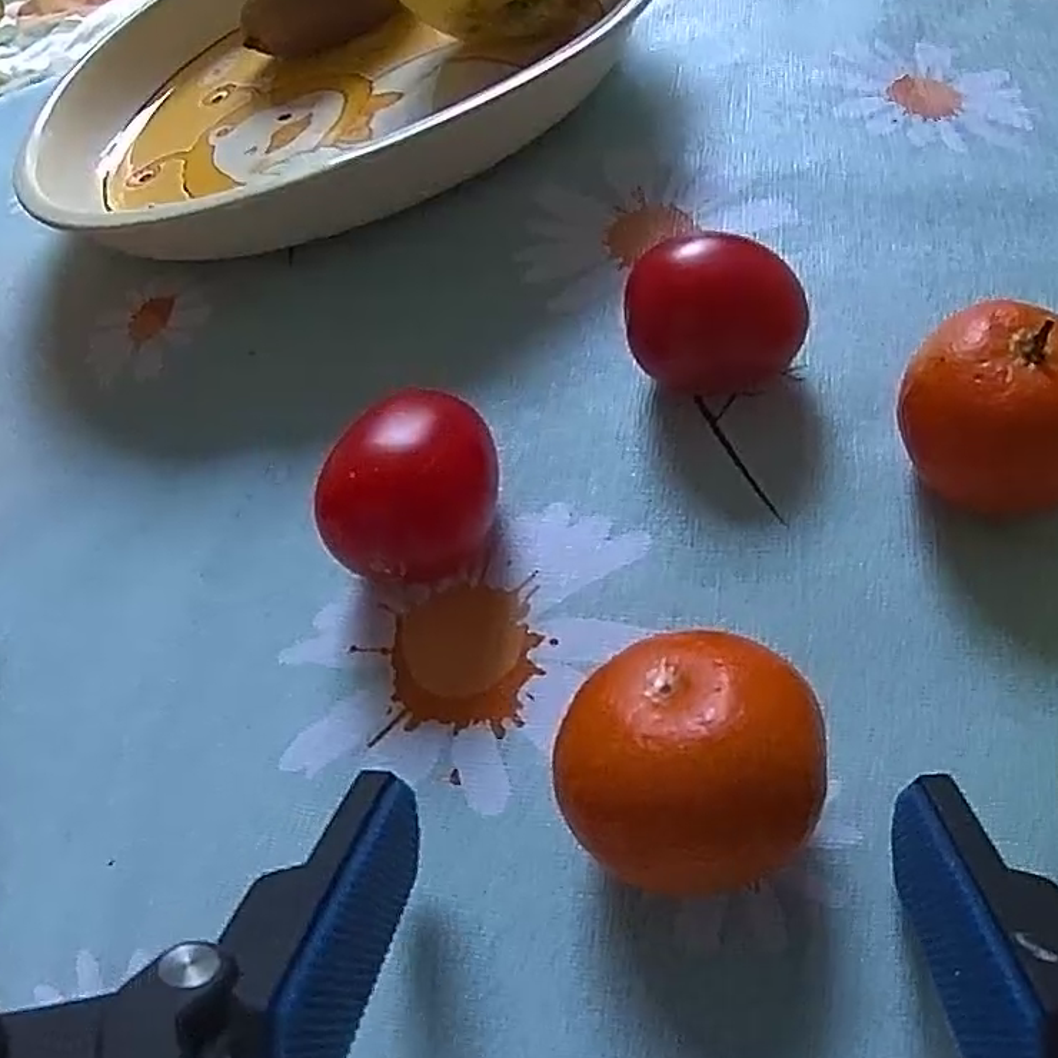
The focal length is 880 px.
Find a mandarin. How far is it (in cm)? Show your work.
Position in the image: (691, 759)
Edge pixels: (552, 764), (827, 764)
Span in the image = 827 - 552 = 275 px
Physical span ~ 3.5 cm
Distance from the camera = focal length * physical span / span in the image = 880 * 3.5 / 275 = 11.2 cm
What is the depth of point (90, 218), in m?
0.159
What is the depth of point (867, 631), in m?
0.139
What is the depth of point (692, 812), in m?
0.101
